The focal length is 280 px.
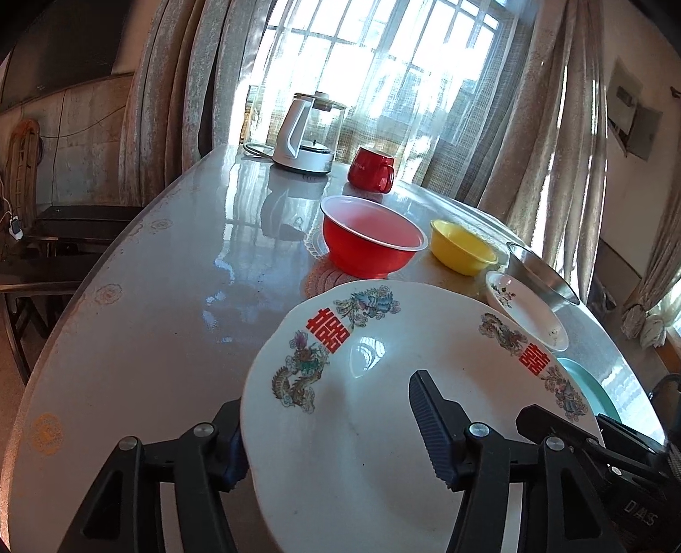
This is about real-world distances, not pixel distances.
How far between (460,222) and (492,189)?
1.862 feet

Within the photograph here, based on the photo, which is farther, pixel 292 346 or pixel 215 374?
pixel 215 374

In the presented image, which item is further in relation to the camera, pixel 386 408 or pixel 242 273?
pixel 242 273

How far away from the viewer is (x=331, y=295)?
142 millimetres

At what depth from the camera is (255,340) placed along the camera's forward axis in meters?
0.178

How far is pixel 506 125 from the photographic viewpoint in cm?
87.7

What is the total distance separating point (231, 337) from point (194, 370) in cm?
3.6

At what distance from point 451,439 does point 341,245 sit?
0.202 metres

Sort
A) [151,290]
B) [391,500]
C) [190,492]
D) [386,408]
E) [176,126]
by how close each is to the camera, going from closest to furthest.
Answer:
1. [190,492]
2. [391,500]
3. [386,408]
4. [151,290]
5. [176,126]

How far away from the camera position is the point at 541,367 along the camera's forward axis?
14.3cm

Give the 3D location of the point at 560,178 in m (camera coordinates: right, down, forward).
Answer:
(0.922, -0.441, 0.830)

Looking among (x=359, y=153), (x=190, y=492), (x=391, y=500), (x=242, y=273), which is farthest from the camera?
(x=359, y=153)

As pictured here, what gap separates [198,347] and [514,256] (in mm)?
443

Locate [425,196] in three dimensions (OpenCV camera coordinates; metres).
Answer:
(0.238, -0.230, 0.730)

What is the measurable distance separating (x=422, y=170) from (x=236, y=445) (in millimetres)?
1193

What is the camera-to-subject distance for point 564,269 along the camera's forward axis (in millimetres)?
1093

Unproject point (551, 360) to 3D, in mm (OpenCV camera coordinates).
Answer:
(146, 54, 142)

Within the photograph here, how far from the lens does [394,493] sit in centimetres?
9.2

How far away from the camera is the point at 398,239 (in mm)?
309

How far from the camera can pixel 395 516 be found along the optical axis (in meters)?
0.082

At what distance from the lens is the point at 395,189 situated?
0.667m

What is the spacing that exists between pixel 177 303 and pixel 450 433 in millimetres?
194

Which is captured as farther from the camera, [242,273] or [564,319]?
[564,319]
